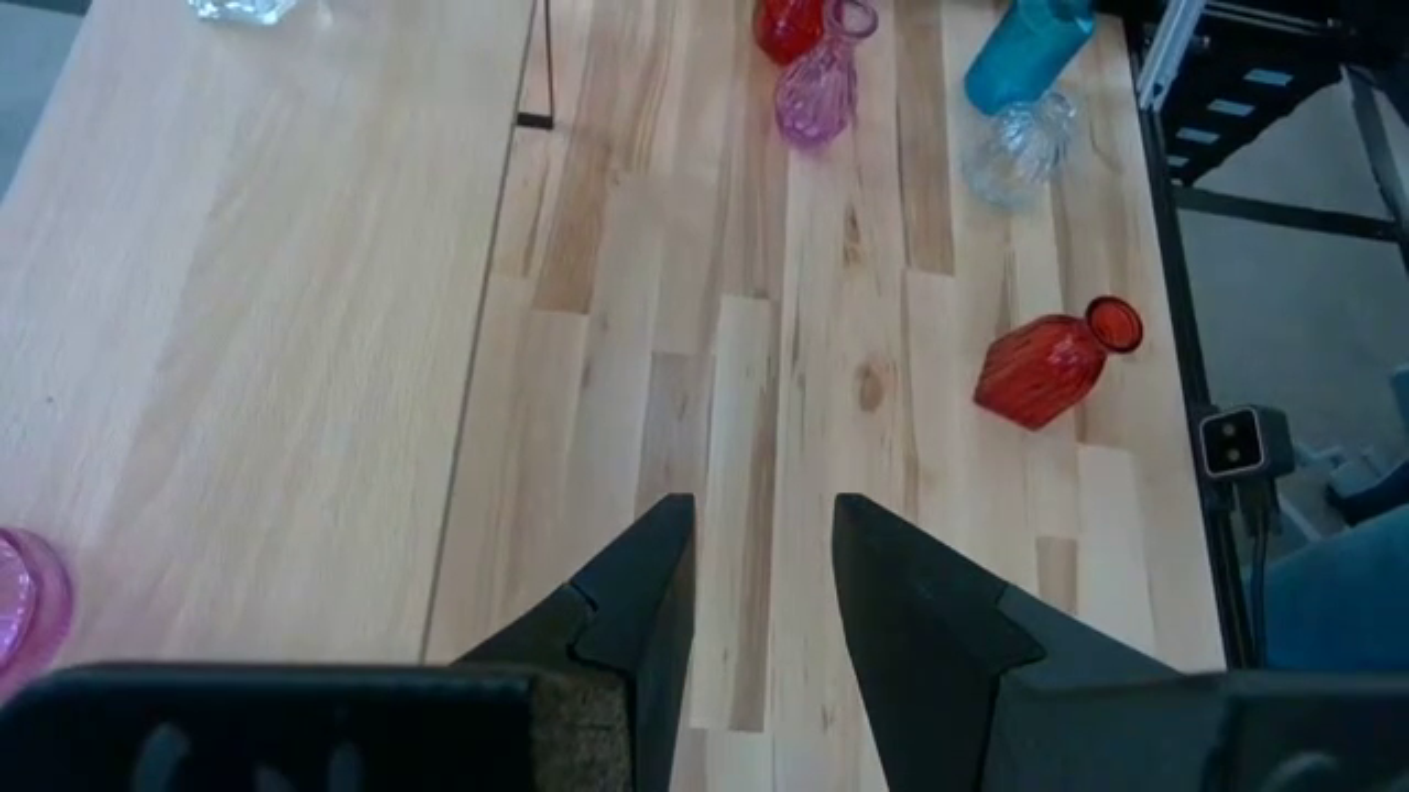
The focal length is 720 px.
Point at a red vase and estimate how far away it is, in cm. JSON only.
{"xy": [1044, 361], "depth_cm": 45.6}
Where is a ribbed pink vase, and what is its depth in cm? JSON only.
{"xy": [36, 590], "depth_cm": 23.7}
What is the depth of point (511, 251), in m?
0.486
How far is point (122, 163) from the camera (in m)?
0.307
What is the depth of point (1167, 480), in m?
0.514
